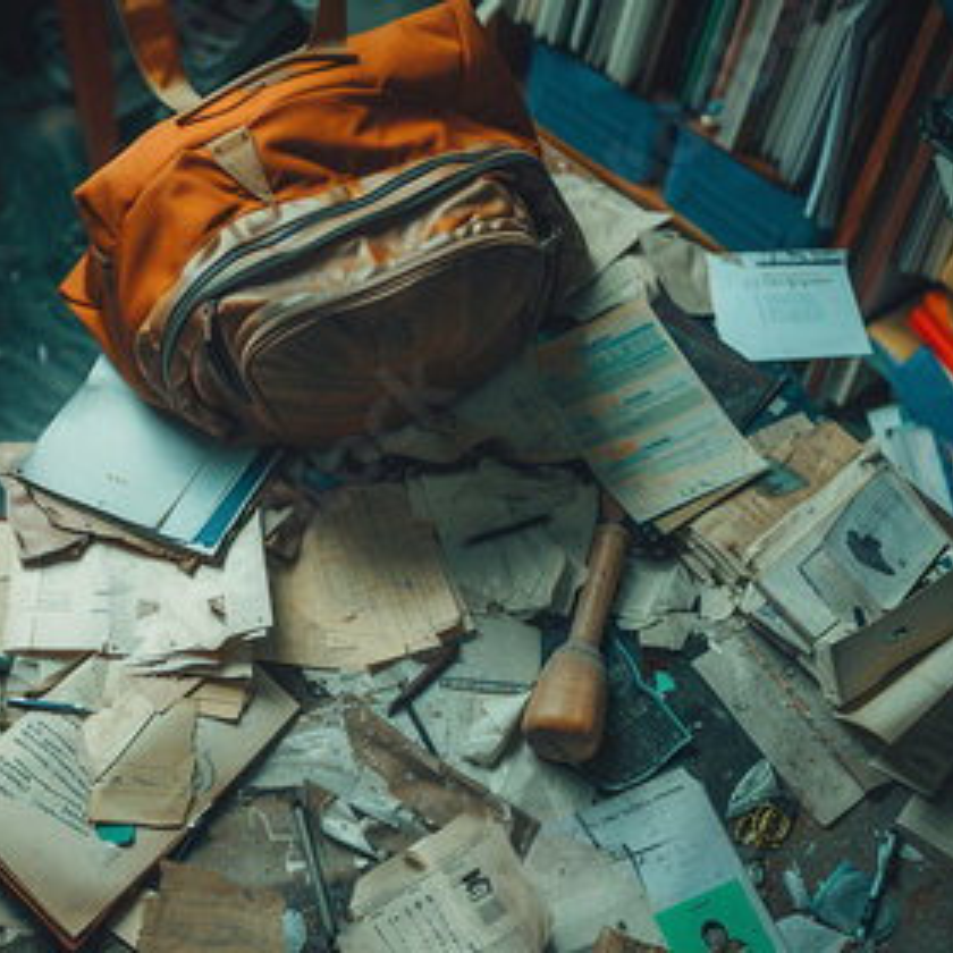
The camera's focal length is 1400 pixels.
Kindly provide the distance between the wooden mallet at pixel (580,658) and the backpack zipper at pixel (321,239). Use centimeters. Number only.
31.6

